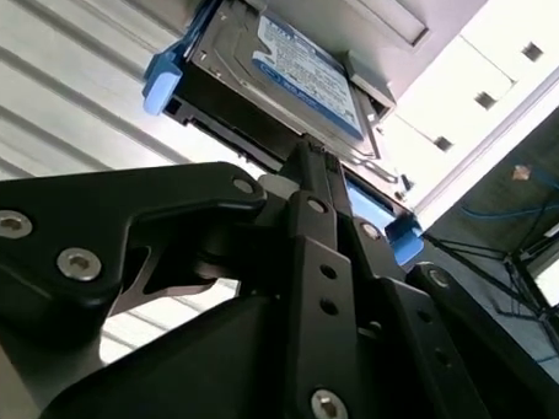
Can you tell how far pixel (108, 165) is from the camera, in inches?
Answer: Pixel (108, 165) lies at roughly 13.8 inches from the camera.
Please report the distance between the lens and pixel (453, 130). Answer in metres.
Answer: The range from the camera to pixel (453, 130) is 0.337 metres.
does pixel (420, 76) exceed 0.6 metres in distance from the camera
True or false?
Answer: False.
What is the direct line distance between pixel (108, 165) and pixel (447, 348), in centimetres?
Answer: Measured point to point, pixel (108, 165) and pixel (447, 348) are 31.2 centimetres apart.
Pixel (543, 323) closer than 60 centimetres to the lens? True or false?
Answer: False.
